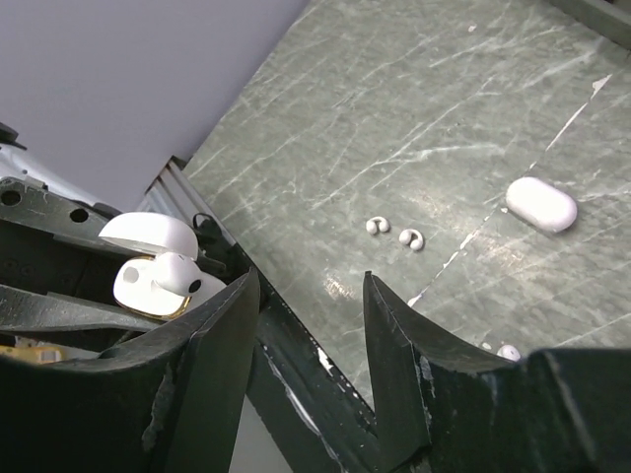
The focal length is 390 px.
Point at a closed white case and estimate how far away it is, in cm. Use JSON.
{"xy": [541, 204], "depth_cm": 36.9}
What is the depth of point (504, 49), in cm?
46.5
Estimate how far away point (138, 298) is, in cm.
16.0
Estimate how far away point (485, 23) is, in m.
0.491
